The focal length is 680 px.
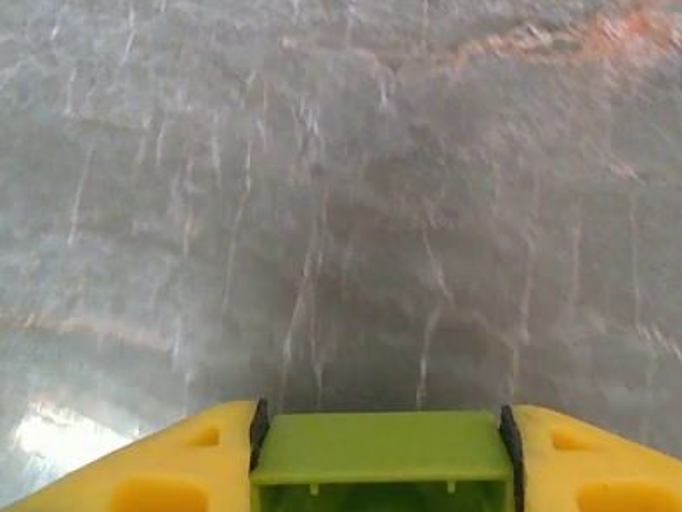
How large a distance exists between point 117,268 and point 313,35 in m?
0.047

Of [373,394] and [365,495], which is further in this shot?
[373,394]

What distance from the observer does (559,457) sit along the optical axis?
0.247 ft

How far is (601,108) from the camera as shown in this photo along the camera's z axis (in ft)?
0.332

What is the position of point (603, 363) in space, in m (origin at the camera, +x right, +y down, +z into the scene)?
(0.042, 0.017, 0.108)

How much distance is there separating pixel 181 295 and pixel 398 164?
0.130 ft

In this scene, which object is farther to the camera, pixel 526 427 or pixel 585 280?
pixel 585 280

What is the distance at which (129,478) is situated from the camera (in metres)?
0.075

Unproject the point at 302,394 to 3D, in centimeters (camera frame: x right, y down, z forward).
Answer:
(-0.6, 2.2, 11.1)

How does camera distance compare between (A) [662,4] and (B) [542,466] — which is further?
(A) [662,4]

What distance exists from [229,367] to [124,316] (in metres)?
0.018

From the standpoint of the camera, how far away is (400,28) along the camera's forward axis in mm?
101

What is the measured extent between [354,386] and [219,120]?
0.047 m

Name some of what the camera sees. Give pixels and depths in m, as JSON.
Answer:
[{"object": "yellow-green brick", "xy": [382, 505], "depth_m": 0.082}]

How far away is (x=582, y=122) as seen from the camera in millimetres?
102

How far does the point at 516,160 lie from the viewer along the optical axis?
0.338ft

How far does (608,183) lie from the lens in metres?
0.103

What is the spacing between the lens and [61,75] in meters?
0.105
